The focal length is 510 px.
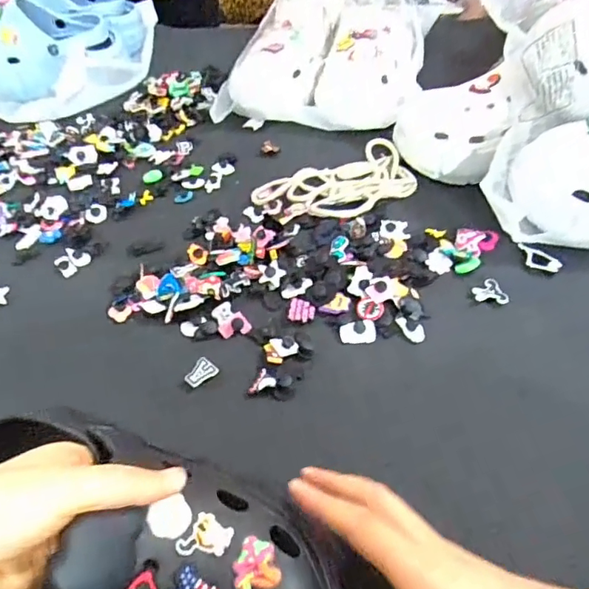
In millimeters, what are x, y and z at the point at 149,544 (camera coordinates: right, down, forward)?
(-74, 128, 258)

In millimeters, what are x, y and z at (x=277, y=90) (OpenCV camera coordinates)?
(-24, -276, 684)

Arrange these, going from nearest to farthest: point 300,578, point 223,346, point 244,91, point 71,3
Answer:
point 300,578
point 223,346
point 244,91
point 71,3

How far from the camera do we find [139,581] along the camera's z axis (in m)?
0.25

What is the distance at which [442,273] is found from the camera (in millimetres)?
500

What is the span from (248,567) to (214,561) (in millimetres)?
18

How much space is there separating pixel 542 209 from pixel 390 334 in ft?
0.66

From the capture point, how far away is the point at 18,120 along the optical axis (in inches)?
28.17

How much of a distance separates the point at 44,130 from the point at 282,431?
1.847ft

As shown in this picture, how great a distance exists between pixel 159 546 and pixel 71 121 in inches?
25.19

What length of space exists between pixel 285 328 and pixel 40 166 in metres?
0.43

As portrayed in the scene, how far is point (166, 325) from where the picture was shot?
48.0 cm

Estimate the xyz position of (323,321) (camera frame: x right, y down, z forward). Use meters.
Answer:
(0.027, 0.025, 0.470)

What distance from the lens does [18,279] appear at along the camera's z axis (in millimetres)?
540

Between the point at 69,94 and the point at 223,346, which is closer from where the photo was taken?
the point at 223,346

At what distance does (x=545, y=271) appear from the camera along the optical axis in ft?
1.60

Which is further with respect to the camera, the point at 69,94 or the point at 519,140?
the point at 69,94

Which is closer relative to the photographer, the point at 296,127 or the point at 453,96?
the point at 453,96

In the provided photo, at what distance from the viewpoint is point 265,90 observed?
27.03 inches

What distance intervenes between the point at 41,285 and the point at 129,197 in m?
0.15

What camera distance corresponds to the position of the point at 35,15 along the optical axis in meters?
0.77

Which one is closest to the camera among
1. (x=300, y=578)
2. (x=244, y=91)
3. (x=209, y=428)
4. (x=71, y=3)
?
(x=300, y=578)

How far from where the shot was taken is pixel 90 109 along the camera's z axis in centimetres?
73.7
